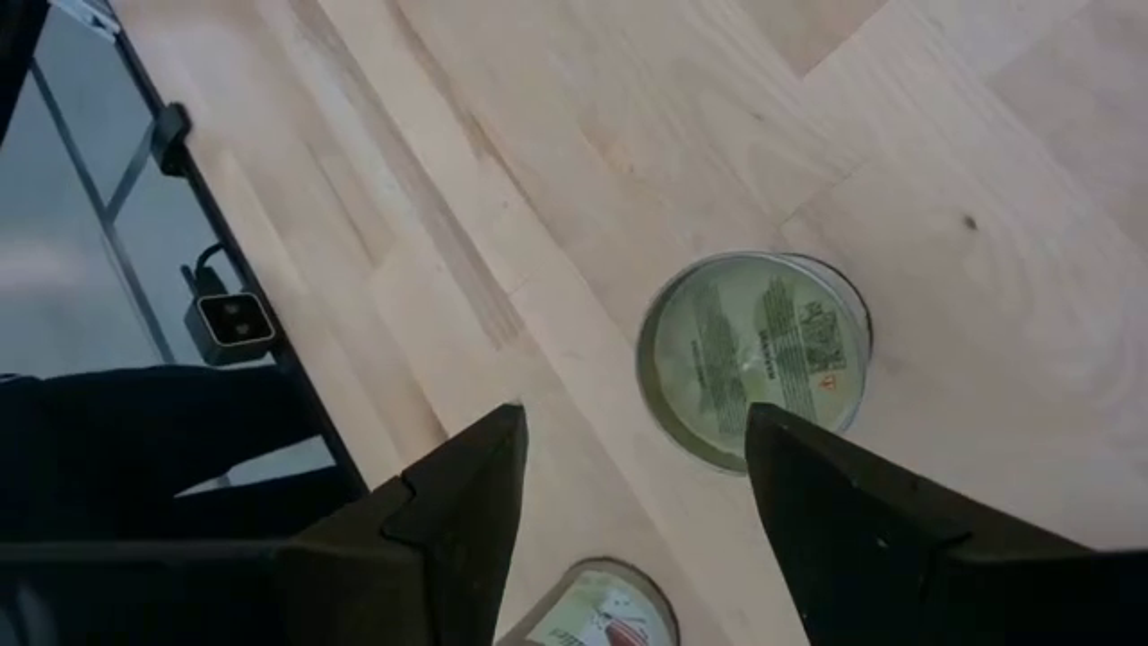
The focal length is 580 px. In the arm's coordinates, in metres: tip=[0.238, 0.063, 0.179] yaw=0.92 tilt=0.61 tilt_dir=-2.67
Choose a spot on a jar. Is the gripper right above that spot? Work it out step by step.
Jar: pixel (754, 361)
Going straight down, the gripper lands at: (777, 353)
Gap right in the image ≈ -0.008 m
Gap up in the image ≈ -0.004 m
Image right, in the arm's axes = (cos(yaw), sin(yaw)) = (cos(0.92), sin(0.92)) = (0.606, 0.796)
Image up, in the arm's axes = (-sin(yaw), cos(yaw)) = (-0.796, 0.606)
Move = gap right × image right + gap up × image up = -0.008 × (0.606, 0.796) + (-0.004) × (-0.796, 0.606) = (-0.002, -0.009) m
New position = tip + move = (0.238, 0.063) + (-0.002, -0.009) = (0.236, 0.054) m
Length of the move = √((-0.002)² + (-0.009)²) = 0.009 m
Lined up (within 0.02 m)? 0.009 < 0.02, so yes
